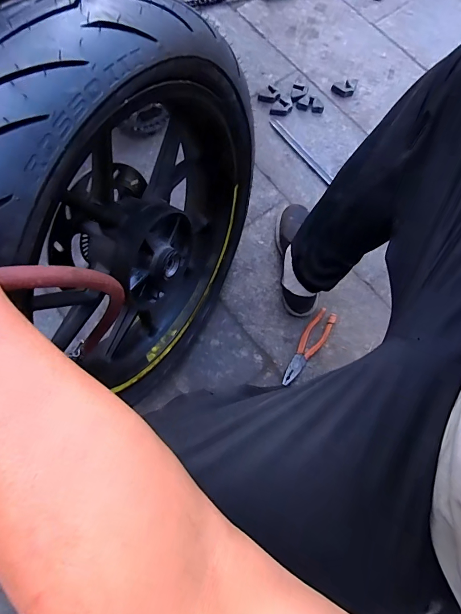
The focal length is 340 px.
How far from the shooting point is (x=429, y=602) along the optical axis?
1.063 ft

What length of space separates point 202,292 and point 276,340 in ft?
0.67

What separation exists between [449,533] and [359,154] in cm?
51.2

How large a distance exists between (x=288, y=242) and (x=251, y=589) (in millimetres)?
681

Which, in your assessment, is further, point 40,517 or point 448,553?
point 448,553

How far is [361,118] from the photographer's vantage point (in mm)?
958

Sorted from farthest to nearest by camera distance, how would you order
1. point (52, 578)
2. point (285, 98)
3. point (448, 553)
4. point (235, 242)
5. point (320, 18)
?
point (320, 18), point (285, 98), point (235, 242), point (448, 553), point (52, 578)

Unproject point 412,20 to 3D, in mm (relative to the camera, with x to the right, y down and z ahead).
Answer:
(573, -902, 1082)

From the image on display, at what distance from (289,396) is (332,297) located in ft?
1.73

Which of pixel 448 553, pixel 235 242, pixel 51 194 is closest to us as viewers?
pixel 51 194

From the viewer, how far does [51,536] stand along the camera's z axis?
0.483 ft

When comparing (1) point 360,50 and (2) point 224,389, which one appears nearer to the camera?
(2) point 224,389

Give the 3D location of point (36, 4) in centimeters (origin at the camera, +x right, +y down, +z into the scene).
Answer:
(-14.7, -23.0, 26.0)

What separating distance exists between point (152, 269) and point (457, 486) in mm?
425

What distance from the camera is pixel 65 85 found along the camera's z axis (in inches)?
9.77

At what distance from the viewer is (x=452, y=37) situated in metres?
1.06

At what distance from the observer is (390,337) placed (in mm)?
395

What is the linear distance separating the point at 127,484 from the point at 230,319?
24.57 inches

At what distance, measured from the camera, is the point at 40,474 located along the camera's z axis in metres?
0.16

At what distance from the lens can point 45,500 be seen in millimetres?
152

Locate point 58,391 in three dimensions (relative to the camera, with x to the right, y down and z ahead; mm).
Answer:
(-88, 44, 176)

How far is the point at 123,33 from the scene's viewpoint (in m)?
0.28
